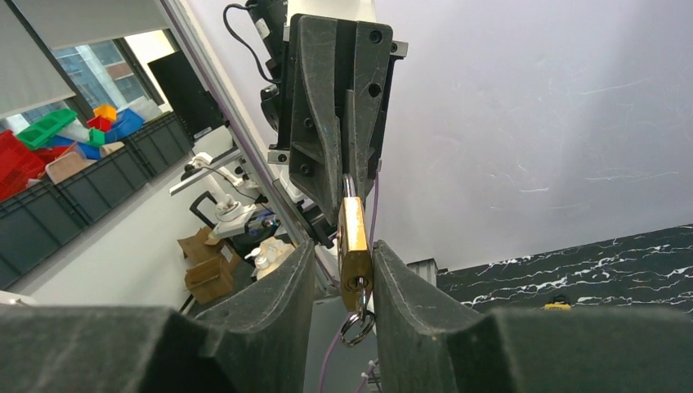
Along the camera's viewing axis, the padlock at pixel column 354, row 246 is 0.127 m out.
The spot at pixel column 56, row 229 lies at roughly 1.901 m from the camera.
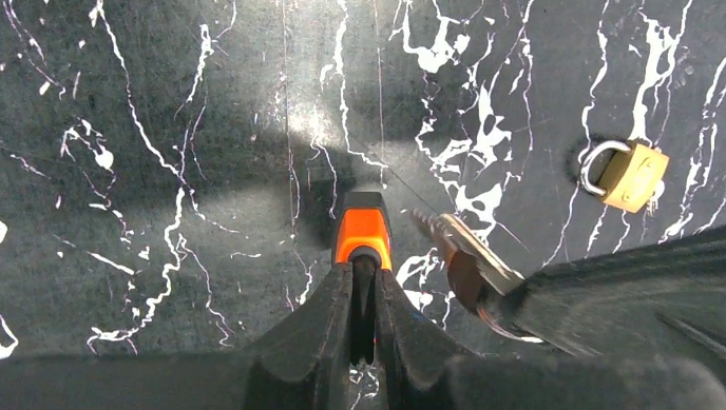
Along the camera's viewing axis, the spot at pixel column 615, row 201 is 0.255 m out.
The padlock at pixel column 634, row 177 lies at roughly 0.251 m from the camera.
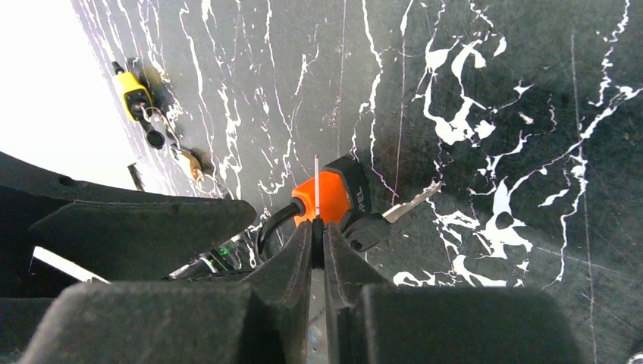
Along the camera's viewing axis, the yellow padlock at pixel column 136, row 97 is 0.380 m out.
The spot at pixel column 434, row 157 lies at roughly 0.151 m from the camera.
